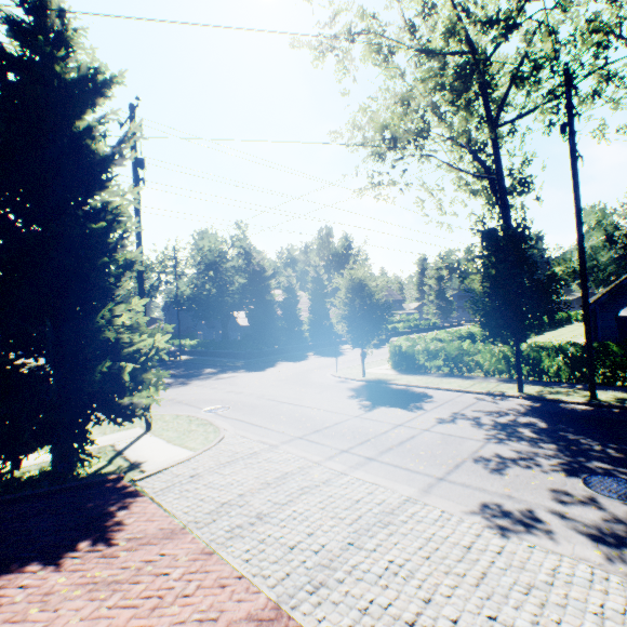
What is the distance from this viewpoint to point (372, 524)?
5.92 metres

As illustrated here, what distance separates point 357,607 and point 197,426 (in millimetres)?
9250

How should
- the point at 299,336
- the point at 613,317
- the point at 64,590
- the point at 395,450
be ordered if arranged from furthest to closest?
the point at 299,336 > the point at 613,317 > the point at 395,450 > the point at 64,590

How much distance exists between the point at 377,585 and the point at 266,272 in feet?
107

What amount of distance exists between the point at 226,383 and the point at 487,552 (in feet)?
59.4

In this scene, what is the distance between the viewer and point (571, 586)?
4.38m

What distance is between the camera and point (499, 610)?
409 centimetres

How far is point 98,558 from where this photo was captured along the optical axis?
5404mm

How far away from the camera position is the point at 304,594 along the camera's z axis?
4648 mm

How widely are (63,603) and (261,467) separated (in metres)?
4.59

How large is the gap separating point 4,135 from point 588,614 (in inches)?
499

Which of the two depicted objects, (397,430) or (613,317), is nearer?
(397,430)

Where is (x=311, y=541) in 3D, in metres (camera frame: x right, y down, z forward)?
(-0.02, 3.71, 5.68)

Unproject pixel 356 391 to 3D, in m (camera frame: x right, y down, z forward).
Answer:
(2.07, 3.76, 16.58)

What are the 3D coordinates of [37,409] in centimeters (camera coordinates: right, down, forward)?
(-578, 201, 742)

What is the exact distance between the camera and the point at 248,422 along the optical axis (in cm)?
1274

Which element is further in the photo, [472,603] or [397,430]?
[397,430]

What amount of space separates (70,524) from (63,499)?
4.32 feet

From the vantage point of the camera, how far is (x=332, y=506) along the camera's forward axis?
21.6 ft

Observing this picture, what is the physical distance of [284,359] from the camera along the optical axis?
31.6 m

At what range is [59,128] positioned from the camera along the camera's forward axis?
26.9 ft

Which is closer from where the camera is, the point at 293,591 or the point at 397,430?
the point at 293,591

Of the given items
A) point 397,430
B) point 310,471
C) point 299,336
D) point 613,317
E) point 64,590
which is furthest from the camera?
point 299,336
